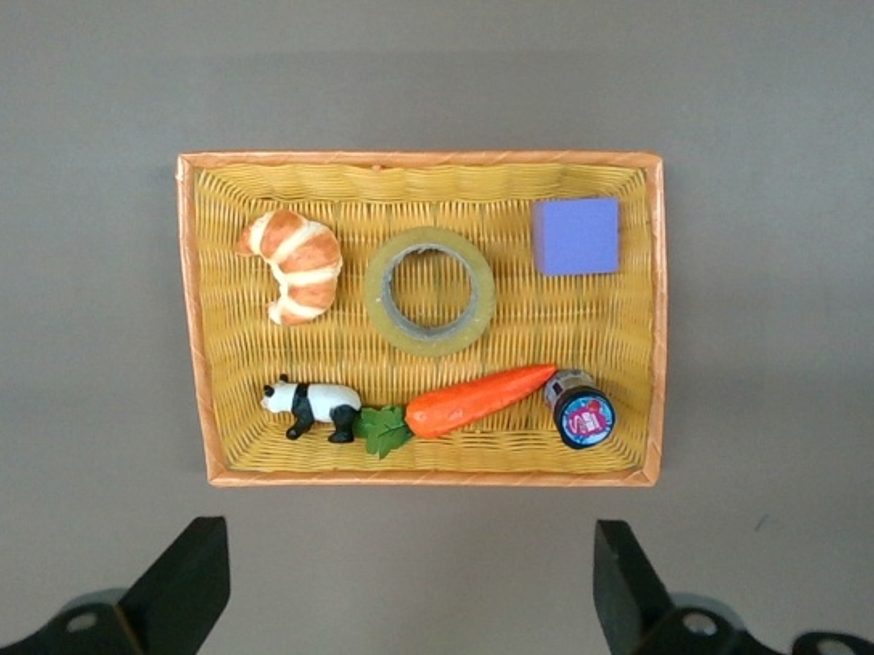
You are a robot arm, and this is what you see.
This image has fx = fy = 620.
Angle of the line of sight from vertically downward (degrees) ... 9 degrees
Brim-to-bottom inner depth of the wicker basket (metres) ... 0.065m
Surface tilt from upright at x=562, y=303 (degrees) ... 87 degrees
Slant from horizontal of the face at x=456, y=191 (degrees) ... 64 degrees
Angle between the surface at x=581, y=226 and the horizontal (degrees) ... 0 degrees
